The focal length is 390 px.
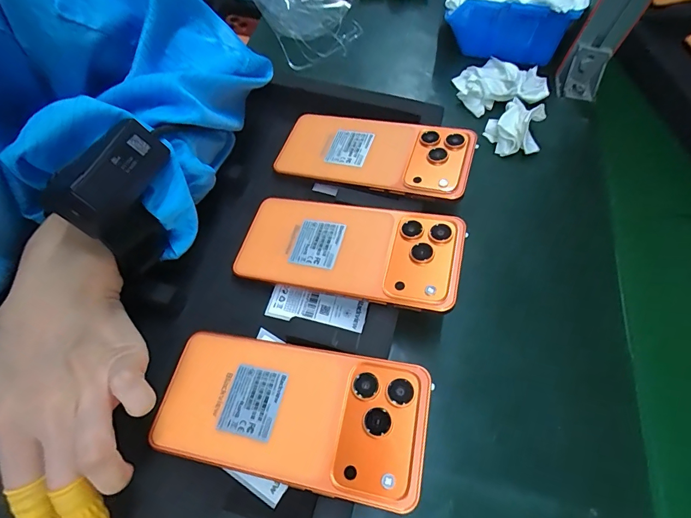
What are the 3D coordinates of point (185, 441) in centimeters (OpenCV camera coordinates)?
(-9.6, 11.0, 23.4)

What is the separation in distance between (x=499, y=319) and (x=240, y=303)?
202mm

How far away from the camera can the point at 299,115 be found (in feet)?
1.198

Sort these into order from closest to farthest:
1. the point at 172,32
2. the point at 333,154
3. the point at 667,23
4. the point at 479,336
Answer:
1. the point at 172,32
2. the point at 479,336
3. the point at 333,154
4. the point at 667,23

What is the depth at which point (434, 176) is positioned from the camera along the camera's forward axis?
30.6 centimetres

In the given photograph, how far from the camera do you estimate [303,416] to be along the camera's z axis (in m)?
0.232

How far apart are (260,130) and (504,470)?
12.94 inches

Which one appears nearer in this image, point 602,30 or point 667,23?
point 602,30

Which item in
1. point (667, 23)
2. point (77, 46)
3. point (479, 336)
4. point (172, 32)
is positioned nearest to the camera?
point (77, 46)

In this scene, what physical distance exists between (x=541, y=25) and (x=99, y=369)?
49.5 centimetres

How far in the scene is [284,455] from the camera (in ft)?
0.721

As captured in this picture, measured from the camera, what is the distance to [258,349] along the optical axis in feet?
0.836

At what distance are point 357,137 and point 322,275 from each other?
0.137m

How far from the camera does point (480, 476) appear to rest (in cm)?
25.0

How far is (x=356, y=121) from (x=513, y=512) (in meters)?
0.315

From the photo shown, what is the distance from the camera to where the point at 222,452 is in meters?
0.228

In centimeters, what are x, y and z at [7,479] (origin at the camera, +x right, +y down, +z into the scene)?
(-17.1, 11.1, 19.7)

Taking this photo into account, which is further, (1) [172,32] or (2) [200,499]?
(1) [172,32]

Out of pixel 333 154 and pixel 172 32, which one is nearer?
pixel 172 32

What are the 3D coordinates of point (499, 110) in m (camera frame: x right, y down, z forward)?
(0.151, -0.145, 0.382)

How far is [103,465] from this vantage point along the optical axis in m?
0.192

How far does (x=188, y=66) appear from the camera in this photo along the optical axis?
0.857 feet

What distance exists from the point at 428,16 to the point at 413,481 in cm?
49.0
